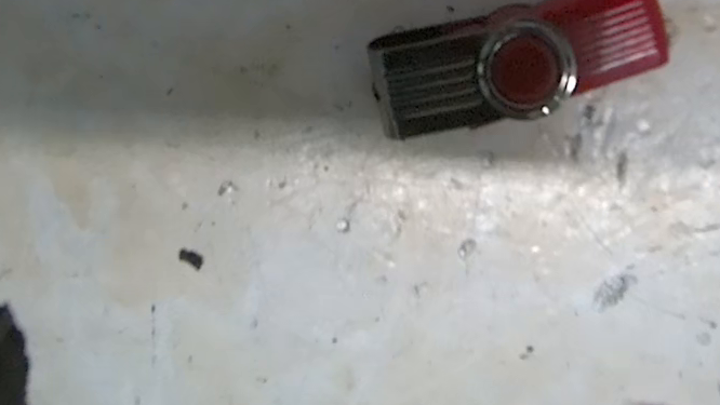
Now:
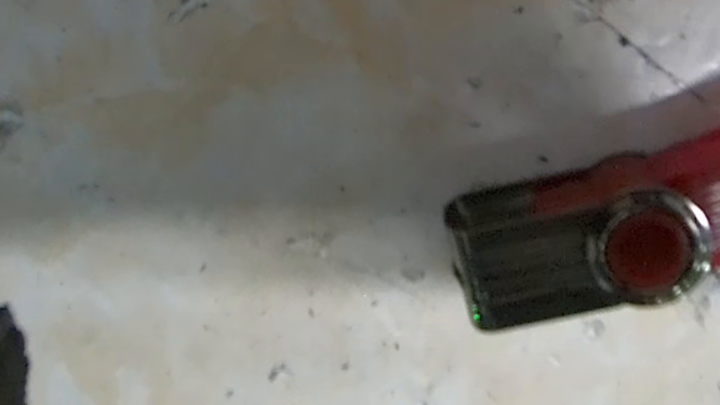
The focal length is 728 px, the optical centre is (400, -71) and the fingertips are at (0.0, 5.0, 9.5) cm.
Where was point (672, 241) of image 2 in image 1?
[545, 64]
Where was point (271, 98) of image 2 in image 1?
out of view
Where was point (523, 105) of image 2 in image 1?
out of view
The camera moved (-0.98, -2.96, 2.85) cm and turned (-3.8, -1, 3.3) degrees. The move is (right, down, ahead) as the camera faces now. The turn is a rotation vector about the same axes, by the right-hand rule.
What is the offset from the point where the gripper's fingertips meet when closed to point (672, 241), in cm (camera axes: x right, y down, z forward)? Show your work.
Same point in image 1: (545, 64)
Lens distortion: small
With the camera's turn undone = (545, 64) rotated by (3.8, 1, -3.3) degrees = (563, 6)
Shift in y = 6 − 241 = -235 px
Pixels from centre = 6 − (-71) = 77 px
Depth = (focal length × move down − pixels from centre × move ahead) ÷ shift = (728 × (-2.96) − 77 × 2.85) ÷ (-235) = (-2154.88 − 219.45) ÷ (-235) = -2374.33 ÷ (-235) = 10.1 cm
Right of the camera ≈ 3.8 cm
Down from the camera ≈ 4.1 cm
From the fingertips = (right, down, depth) − fingertips = (3.8, 4.1, 10.1) − (0.0, 5.0, 9.5) = (3.8, -0.9, 0.6) cm
Would the fingertips close on that exact spot? maybe
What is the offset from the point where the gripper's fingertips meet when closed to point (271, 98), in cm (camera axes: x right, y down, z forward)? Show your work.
Same point in image 1: out of view, so can't triangulate
Depth ≈ 11.6 cm
Right of the camera ≈ -2.0 cm
Down from the camera ≈ 2.5 cm
From the fingertips = (right, down, depth) − fingertips = (-2.0, 2.5, 11.6) − (0.0, 5.0, 9.5) = (-2.0, -2.5, 2.1) cm
Would the fingertips close on that exact spot? no
